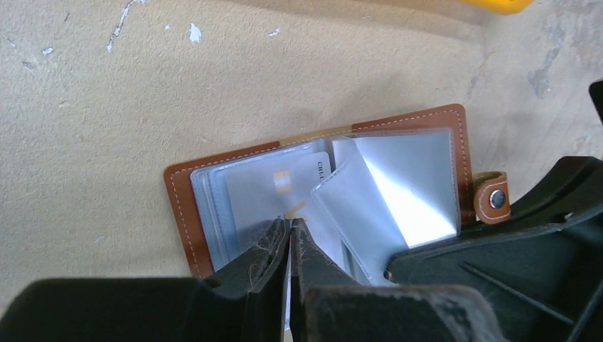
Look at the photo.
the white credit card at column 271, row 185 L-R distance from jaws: left by 1.0 centimeters
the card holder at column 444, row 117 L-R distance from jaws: right by 8.1 centimeters
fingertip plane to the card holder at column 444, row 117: 4.8 centimeters
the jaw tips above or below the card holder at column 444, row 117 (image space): below
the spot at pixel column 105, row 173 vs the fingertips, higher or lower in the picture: higher
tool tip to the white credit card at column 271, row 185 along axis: 1.9 centimeters
